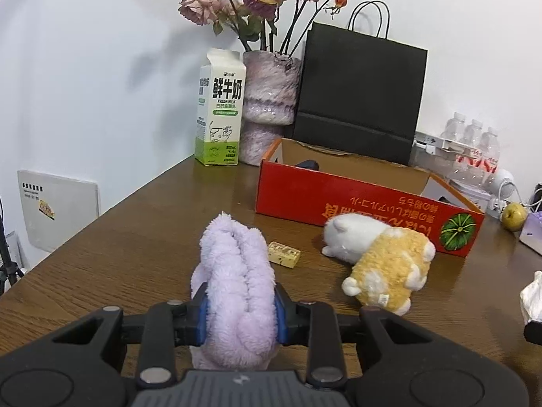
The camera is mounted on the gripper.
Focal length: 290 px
Planning a pinch grasp: is the milk carton located at <220, 94> narrower than the 7.9 inches finger gap? (Y/N)
Y
